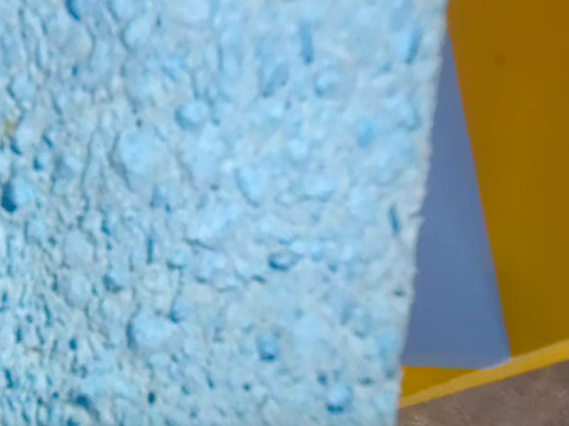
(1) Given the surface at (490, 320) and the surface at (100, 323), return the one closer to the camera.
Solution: the surface at (100, 323)
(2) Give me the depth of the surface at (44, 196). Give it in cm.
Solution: roughly 6.7 centimetres
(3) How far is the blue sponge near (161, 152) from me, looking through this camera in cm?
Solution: roughly 6.9 centimetres
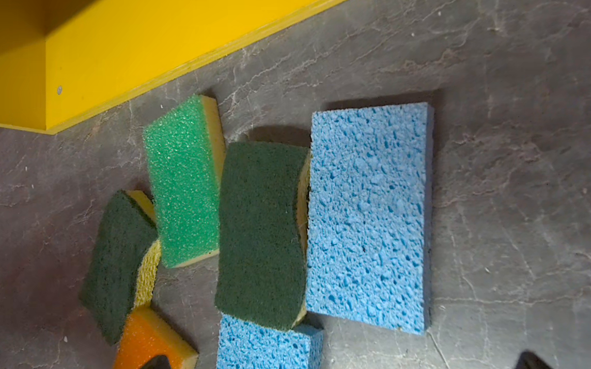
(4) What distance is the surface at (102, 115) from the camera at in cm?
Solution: roughly 39.2 centimetres
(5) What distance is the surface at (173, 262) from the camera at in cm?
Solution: roughly 28.8 centimetres
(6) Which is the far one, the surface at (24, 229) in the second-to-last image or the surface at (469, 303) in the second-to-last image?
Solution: the surface at (469, 303) in the second-to-last image
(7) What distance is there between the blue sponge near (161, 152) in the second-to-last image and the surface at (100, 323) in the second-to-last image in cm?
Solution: roughly 2.2 centimetres
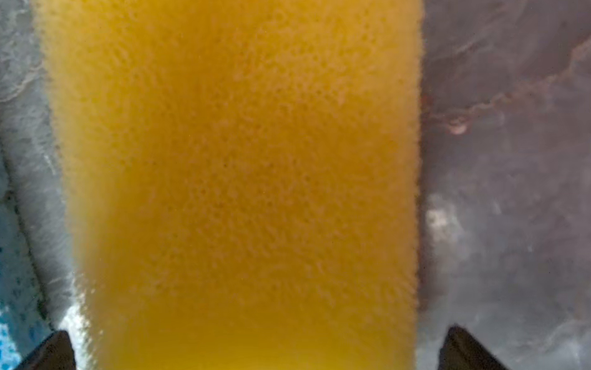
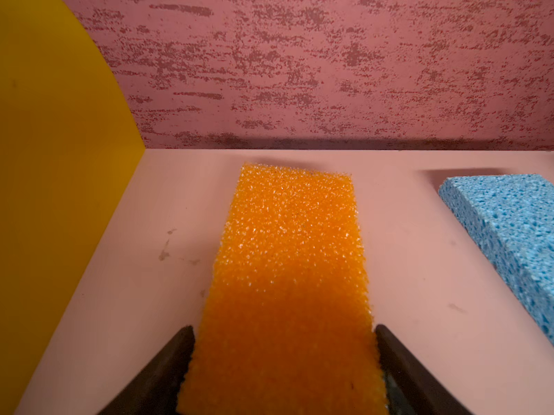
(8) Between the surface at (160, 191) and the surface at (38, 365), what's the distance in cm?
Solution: roughly 9.5 centimetres
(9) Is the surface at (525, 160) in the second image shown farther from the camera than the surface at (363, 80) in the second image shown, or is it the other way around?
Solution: the surface at (363, 80) in the second image shown
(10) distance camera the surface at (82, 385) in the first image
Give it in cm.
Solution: roughly 7.0 centimetres
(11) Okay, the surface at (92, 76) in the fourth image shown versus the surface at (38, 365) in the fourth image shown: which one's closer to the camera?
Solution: the surface at (38, 365) in the fourth image shown
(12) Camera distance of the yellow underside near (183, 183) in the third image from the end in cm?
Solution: roughly 28.5 centimetres
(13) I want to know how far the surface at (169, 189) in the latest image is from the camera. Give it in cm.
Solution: roughly 16.2 centimetres
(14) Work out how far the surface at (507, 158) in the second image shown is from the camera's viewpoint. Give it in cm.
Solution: roughly 17.2 centimetres
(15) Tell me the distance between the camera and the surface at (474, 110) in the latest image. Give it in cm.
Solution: roughly 34.0 centimetres
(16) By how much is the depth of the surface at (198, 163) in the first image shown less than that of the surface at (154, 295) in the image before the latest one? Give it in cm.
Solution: 2.4 centimetres
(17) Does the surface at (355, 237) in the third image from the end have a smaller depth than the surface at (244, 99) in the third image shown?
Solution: nope
